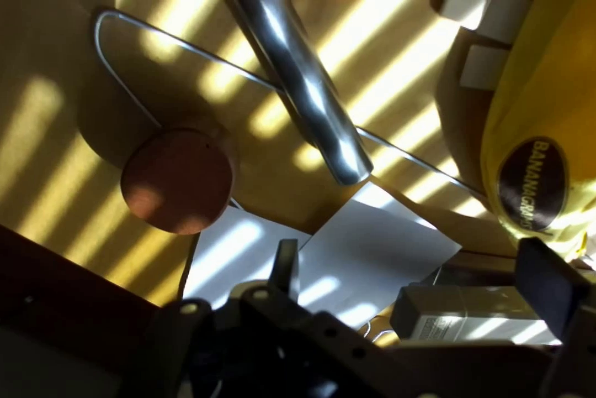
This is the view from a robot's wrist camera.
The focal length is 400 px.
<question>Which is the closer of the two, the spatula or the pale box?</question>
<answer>The spatula, I think.</answer>
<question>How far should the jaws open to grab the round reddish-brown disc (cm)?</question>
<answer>5.1 centimeters</answer>
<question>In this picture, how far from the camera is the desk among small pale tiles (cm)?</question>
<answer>Somewhere near 20.3 centimeters.</answer>
